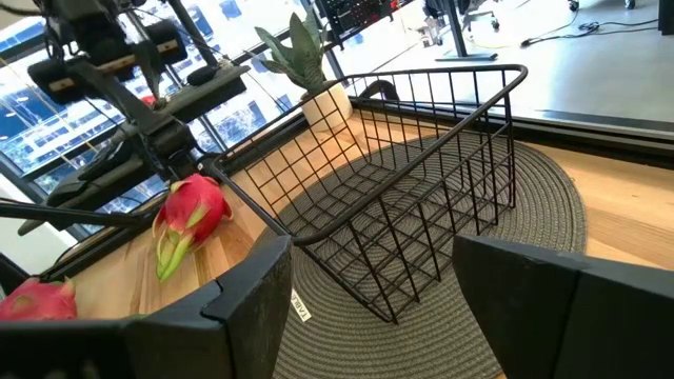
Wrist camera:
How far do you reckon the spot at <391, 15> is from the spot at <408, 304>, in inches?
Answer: Approx. 106in.
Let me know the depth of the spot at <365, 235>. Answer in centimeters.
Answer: Approx. 38cm.
